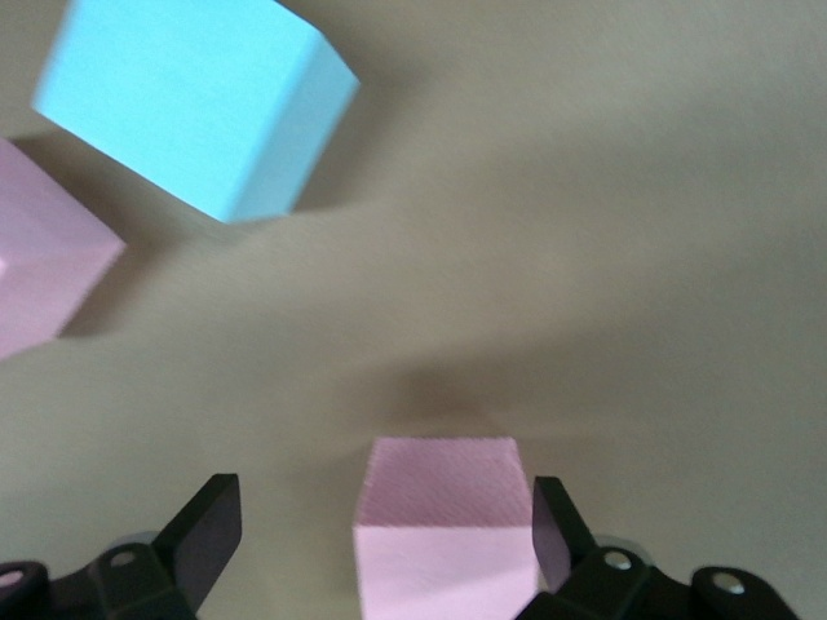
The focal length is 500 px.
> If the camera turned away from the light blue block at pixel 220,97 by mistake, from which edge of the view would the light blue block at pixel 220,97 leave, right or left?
Left.
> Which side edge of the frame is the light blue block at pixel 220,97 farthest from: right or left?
Right.
